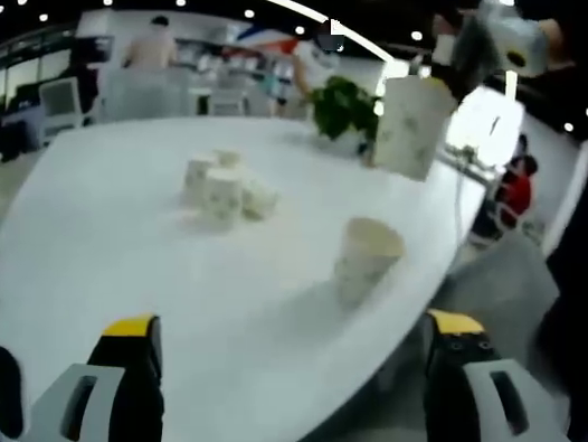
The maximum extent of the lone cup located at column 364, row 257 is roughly 91 mm.
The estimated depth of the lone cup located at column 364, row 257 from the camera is 221 mm.
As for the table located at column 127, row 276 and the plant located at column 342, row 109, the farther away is the plant.
